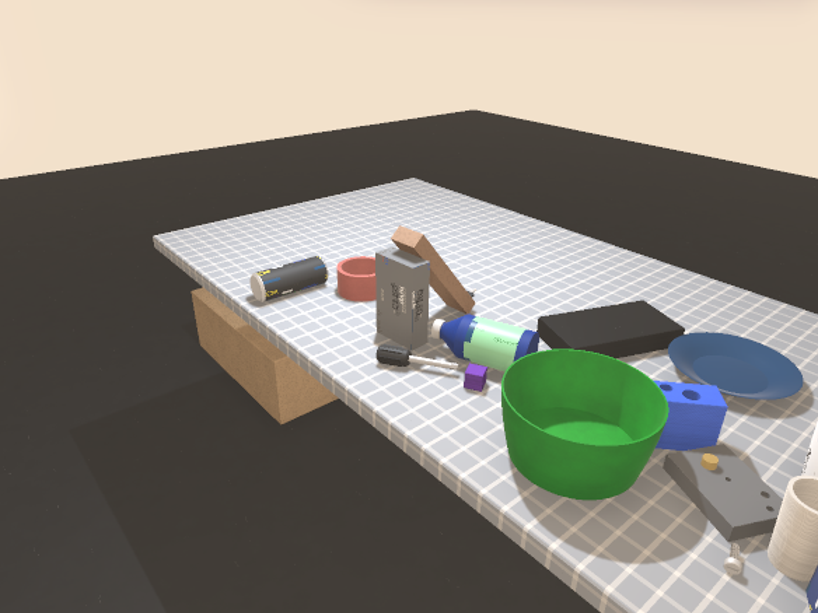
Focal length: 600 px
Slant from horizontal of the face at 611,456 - 84°
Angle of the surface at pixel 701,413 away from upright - 0°
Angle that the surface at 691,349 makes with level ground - 28°
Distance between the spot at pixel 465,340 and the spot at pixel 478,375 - 2.4 inches
